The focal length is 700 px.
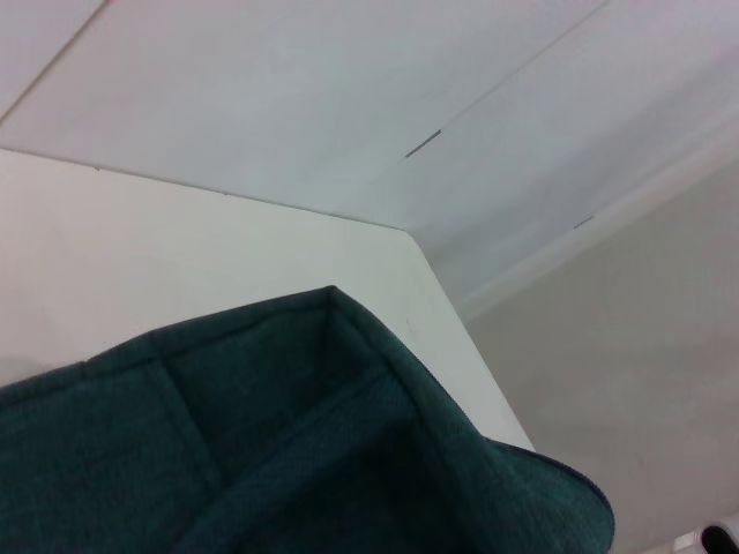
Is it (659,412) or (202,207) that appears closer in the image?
(202,207)

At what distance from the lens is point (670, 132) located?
0.987 metres

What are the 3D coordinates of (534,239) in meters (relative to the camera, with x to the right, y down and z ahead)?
(0.293, -0.069, 1.204)

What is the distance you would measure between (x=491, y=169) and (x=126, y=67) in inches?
19.56

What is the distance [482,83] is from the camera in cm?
60.8

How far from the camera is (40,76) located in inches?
14.98

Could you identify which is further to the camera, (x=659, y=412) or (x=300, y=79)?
(x=659, y=412)

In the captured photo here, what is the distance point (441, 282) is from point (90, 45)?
870 mm

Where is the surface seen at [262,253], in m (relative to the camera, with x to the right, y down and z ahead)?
(-0.084, -0.022, 0.591)

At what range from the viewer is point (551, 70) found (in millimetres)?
646

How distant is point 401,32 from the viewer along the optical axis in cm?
48.8

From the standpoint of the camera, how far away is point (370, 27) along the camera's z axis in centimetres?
46.6

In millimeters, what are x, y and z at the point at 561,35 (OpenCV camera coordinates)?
(166, -205, 593)

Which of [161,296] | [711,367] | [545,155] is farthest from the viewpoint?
[711,367]

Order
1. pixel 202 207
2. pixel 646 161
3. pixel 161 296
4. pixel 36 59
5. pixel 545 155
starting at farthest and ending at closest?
1. pixel 646 161
2. pixel 545 155
3. pixel 202 207
4. pixel 161 296
5. pixel 36 59

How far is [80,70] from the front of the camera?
1.279ft

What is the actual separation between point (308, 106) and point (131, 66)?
15.0 centimetres

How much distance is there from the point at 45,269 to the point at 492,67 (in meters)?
0.384

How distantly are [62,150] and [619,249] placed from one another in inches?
48.67

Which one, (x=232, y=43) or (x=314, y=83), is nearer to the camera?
(x=232, y=43)

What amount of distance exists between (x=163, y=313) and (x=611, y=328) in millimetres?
1193

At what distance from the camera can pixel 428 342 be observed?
30.09 inches

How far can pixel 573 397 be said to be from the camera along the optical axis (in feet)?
4.898
